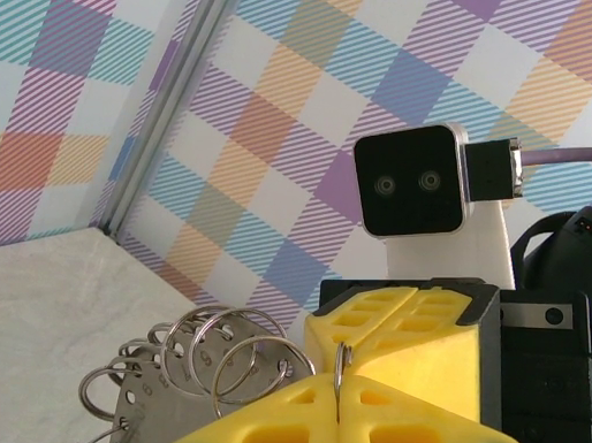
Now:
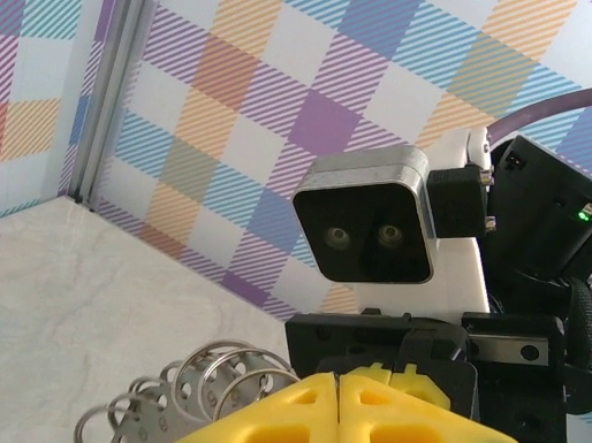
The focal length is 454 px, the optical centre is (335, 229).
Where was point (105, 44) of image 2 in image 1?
[157, 93]
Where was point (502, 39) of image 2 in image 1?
[524, 120]
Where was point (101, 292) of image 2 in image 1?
[116, 321]
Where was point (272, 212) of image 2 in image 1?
[290, 263]
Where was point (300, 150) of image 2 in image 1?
[323, 205]
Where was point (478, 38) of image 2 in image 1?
[501, 117]
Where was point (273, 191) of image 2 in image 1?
[293, 243]
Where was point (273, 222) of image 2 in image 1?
[290, 273]
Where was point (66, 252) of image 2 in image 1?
[88, 278]
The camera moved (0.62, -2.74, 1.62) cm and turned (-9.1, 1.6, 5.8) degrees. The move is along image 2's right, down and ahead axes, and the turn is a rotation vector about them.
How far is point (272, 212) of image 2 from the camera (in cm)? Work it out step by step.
Same point in image 1: (290, 263)
Lens distortion: small
Corrected for the turn = (290, 263) rotated by (9.1, -1.6, -5.8) degrees = (277, 196)
Shift in y = 196 - 212 = -16 px
Pixels from centre = 196 - 229 = -33 px
Depth = (focal length * move down - pixels from centre * move ahead) / shift = (454 * (-2.74) - (-33) * 1.62) / (-16) = (-1243.96 - (-53.46)) / (-16) = -1190.5 / (-16) = 74.4 cm
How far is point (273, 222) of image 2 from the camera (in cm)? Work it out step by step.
Same point in image 1: (290, 273)
Lens distortion: small
Corrected for the turn = (290, 273) rotated by (9.1, -1.6, -5.8) degrees = (278, 206)
Shift in y = 206 - 222 = -16 px
Pixels from centre = 206 - 229 = -23 px
Depth = (focal length * move down - pixels from centre * move ahead) / shift = (454 * (-2.74) - (-23) * 1.62) / (-16) = (-1243.96 - (-37.26)) / (-16) = -1206.7 / (-16) = 75.4 cm
